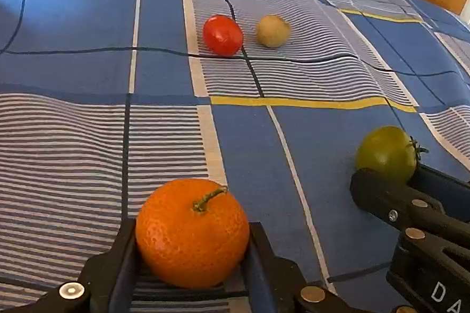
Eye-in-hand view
Query: Let me know whether the pale tan fruit located at [273, 32] exceeds 5.9 centimetres in width. Yes or no?
Result: no
Query: distance the red tomato located at [220, 32] and the pale tan fruit located at [273, 32]
(Unit: centimeters) Round it. Don't use digits.
Result: four centimetres
